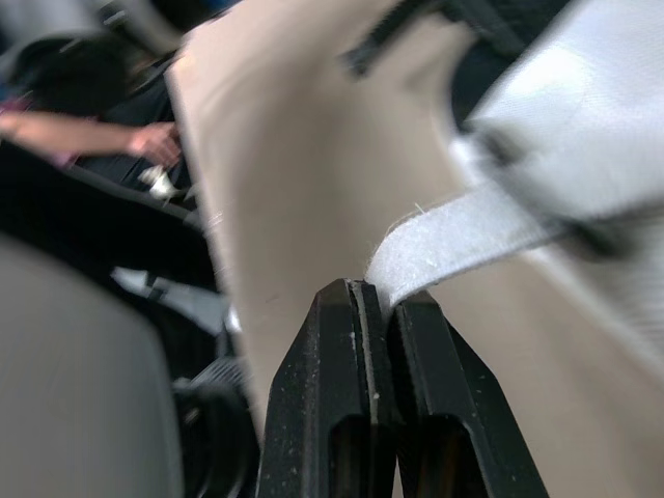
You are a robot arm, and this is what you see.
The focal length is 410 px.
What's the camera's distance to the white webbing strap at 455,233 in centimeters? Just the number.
7.5
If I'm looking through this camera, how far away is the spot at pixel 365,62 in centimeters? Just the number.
18.1
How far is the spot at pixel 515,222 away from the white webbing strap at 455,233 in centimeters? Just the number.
1.1
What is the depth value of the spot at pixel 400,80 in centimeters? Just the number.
18.2
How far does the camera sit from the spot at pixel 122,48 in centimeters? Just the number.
21.0
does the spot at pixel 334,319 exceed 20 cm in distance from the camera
no
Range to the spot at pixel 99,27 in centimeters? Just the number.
20.0
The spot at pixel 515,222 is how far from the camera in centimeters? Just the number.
7.4
